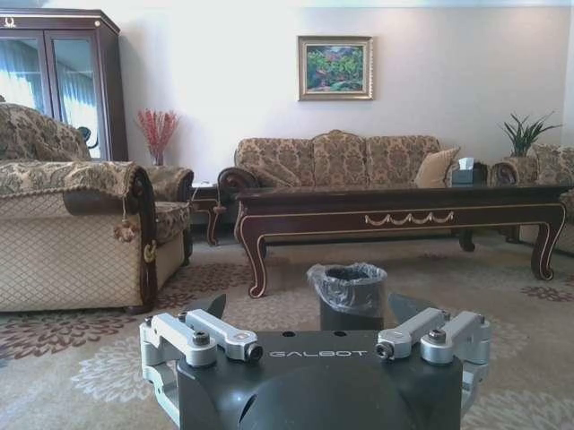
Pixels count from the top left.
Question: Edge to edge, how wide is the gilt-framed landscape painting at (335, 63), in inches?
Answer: That'd be about 30.5 inches.

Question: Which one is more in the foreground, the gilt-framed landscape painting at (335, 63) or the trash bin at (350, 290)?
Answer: The trash bin, by the look of it.

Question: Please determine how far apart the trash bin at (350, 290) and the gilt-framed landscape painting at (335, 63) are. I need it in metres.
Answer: Around 3.238 metres, point to point.

